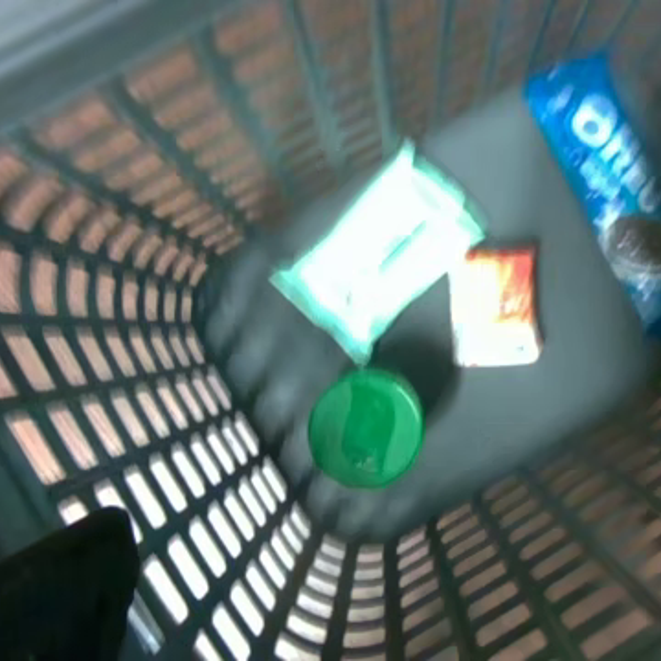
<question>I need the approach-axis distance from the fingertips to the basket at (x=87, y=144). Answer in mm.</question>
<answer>159 millimeters</answer>
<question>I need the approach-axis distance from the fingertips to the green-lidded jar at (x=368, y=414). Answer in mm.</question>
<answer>207 millimeters</answer>
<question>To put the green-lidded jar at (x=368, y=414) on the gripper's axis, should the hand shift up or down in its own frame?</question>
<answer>down</answer>
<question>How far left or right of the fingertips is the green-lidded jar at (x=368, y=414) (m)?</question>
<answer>0.026 meters left</answer>
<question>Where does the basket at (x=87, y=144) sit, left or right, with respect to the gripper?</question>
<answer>left</answer>
